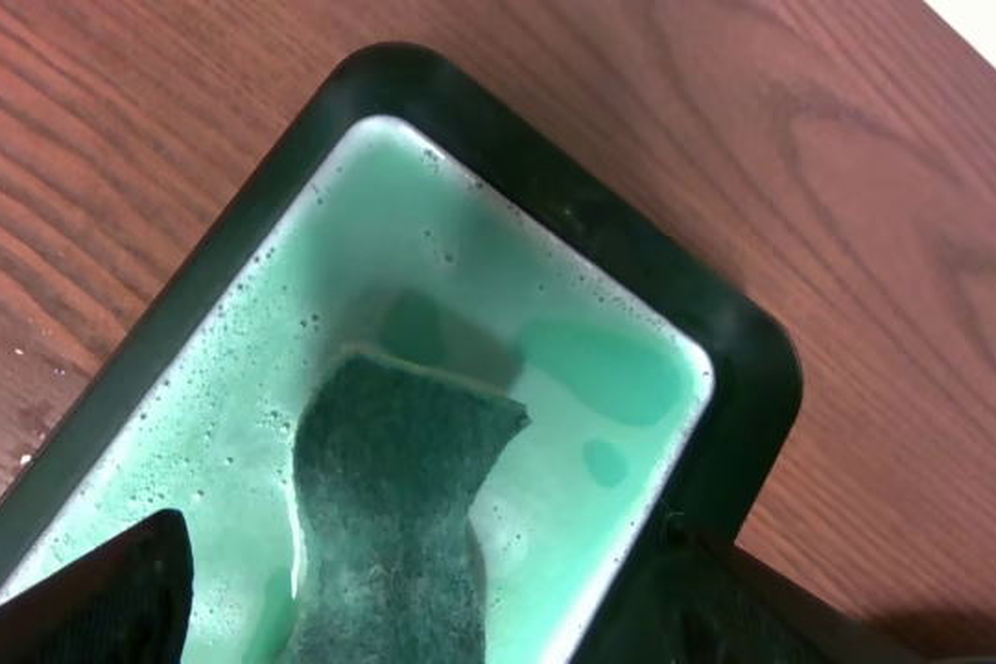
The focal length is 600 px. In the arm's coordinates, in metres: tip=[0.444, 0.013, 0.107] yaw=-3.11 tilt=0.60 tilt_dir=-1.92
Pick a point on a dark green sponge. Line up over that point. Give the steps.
Dark green sponge: pixel (403, 463)
Going straight down, the gripper lands at: (349, 475)
Gap right in the image ≈ 0.016 m
Gap up in the image ≈ 0.003 m
Image right, in the arm's axes = (cos(yaw), sin(yaw)) = (cos(-3.11), sin(-3.11)) = (-1.000, -0.032)
Image up, in the arm's axes = (-sin(yaw), cos(yaw)) = (0.032, -1.000)
Move = gap right * image right + gap up * image up = 0.016 * (-1.000, -0.032) + 0.003 * (0.032, -1.000) = (-0.016, -0.004) m
Goal = tip + move = (0.444, 0.013) + (-0.016, -0.004) = (0.428, 0.009) m
Distance to move = sqrt((-0.016)^2 + (-0.004)^2) = 0.016 m
Lined up already (within 0.02 m)? 0.016 < 0.02, so yes
